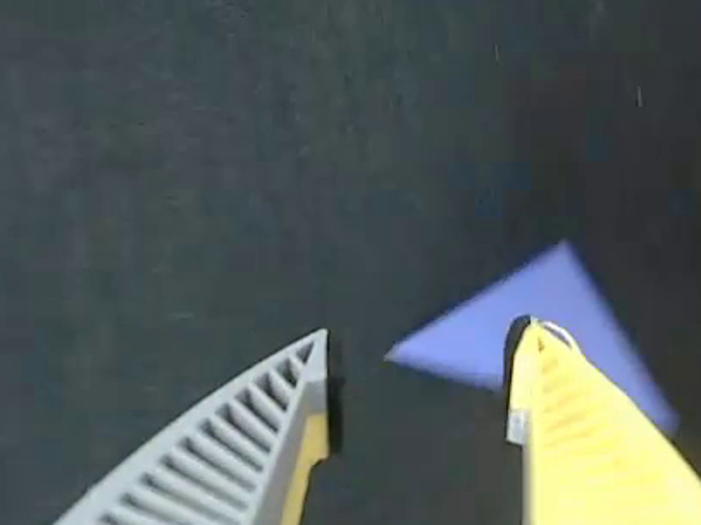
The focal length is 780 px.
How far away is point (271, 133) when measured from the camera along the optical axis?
185 mm

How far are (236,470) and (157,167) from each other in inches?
4.28

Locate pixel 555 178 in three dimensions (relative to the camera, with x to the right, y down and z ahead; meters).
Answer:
(0.046, -0.019, 0.175)

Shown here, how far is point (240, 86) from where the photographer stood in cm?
18.7

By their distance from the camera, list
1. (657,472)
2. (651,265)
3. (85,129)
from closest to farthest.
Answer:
(657,472) → (651,265) → (85,129)

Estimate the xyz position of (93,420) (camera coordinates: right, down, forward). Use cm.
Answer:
(-5.8, 3.6, 18.3)

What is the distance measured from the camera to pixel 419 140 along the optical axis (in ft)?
0.592

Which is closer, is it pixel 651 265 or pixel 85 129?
pixel 651 265

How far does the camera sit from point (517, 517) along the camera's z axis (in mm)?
170

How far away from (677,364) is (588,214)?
0.123 ft

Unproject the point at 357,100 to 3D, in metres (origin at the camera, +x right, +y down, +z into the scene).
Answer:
(0.002, -0.038, 0.183)

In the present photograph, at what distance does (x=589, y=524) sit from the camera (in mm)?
86

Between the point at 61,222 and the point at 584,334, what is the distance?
0.125 metres

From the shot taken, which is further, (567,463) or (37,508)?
(37,508)

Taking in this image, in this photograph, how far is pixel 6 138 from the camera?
194 millimetres

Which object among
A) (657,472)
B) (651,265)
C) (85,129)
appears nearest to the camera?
(657,472)

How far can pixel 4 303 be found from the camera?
0.188 metres

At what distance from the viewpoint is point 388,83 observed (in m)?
0.183

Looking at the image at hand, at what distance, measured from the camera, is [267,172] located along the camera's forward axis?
0.184m

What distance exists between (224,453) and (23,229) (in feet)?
0.382

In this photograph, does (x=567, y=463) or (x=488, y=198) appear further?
(x=488, y=198)

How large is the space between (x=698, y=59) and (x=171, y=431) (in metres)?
0.141

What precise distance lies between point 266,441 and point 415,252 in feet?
0.274
